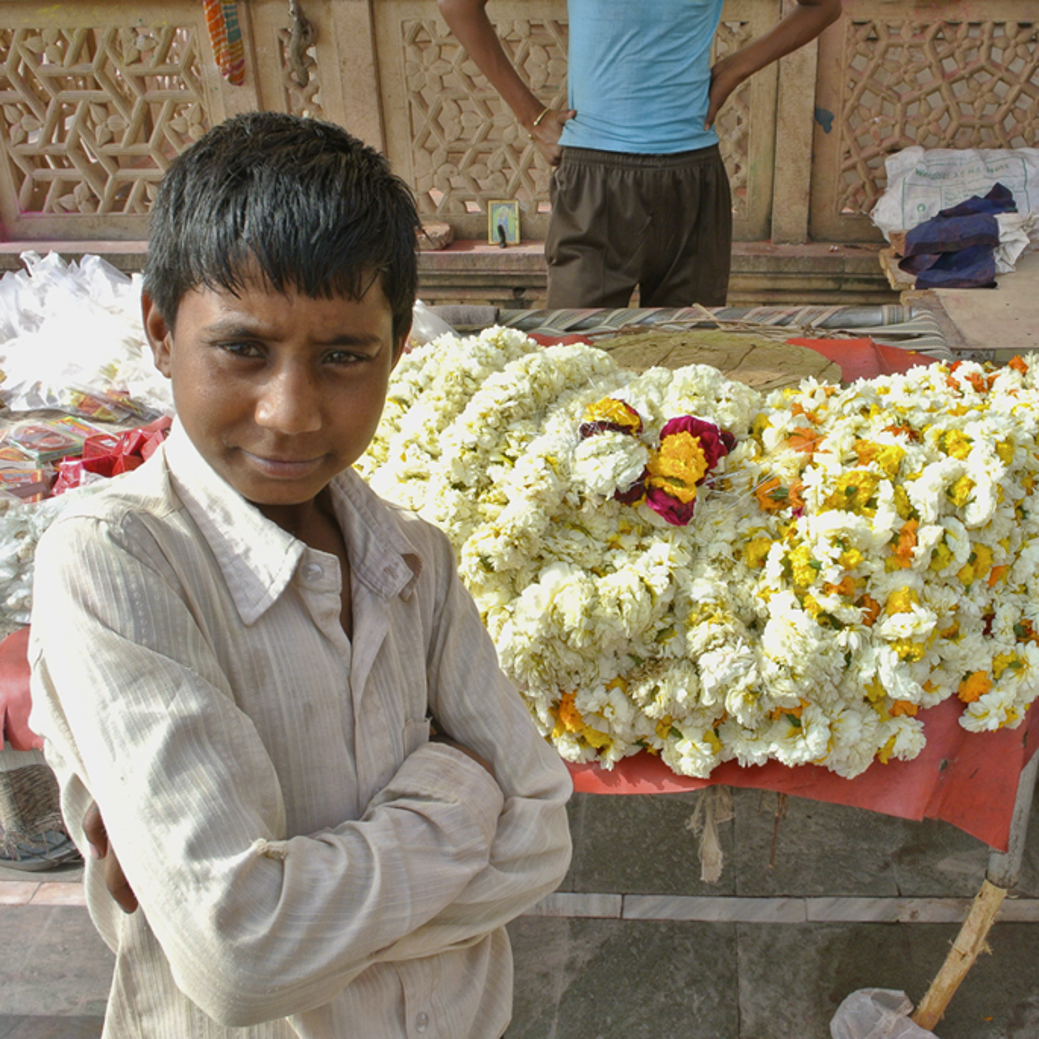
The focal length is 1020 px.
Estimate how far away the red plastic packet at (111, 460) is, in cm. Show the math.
Edge pixels: (51, 493), (171, 419)
Actual size ≈ 37.6 cm
Size in pixels = √((171 - 51)² + (493 - 419)²) = 141 px
Distance = focal length · actual size / size in pixels = 1020 · 37.6 / 141 = 272.0 cm
